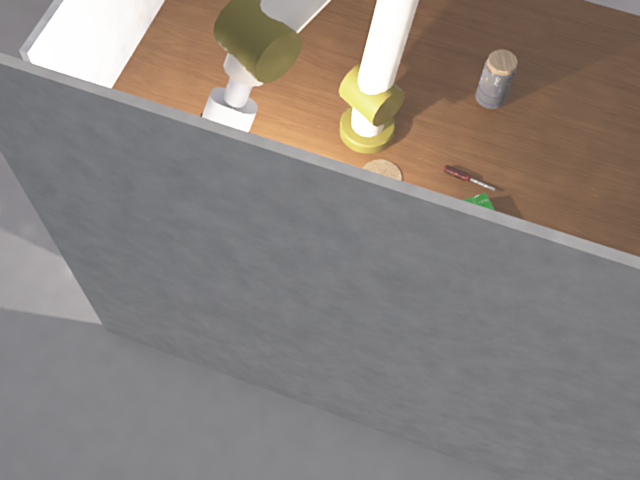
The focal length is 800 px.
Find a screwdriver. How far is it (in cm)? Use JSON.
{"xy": [463, 176], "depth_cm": 188.9}
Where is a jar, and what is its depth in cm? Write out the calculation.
Location: (496, 79)
Edges: (487, 107), (506, 50)
Size in pixels = sqrt((506 - 487)^2 + (107 - 50)^2) = 60 px
Physical size ≈ 14.8 cm
Depth = focal length * physical size / size in pixels = 800 * 14.8 / 60 = 197.3 cm
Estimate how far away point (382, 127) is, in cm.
190.9
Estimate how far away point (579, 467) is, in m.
2.079
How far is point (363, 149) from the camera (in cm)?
191.2
